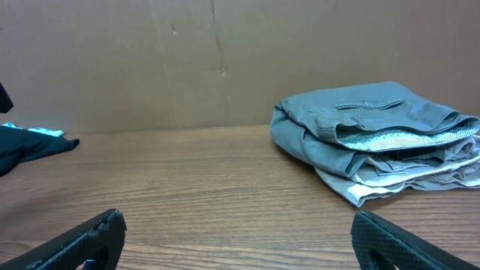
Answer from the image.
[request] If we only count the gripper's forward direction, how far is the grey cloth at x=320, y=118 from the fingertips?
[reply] 30.0 cm more.
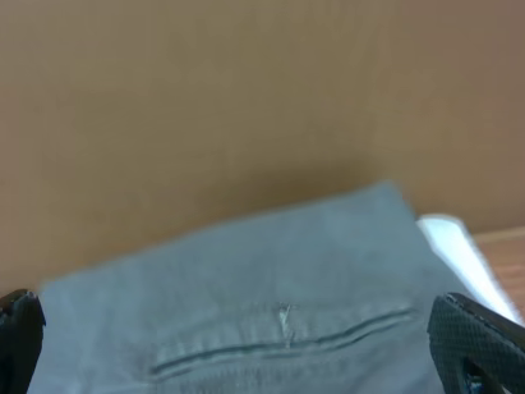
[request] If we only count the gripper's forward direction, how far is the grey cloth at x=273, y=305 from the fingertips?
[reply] 11.4 cm more.
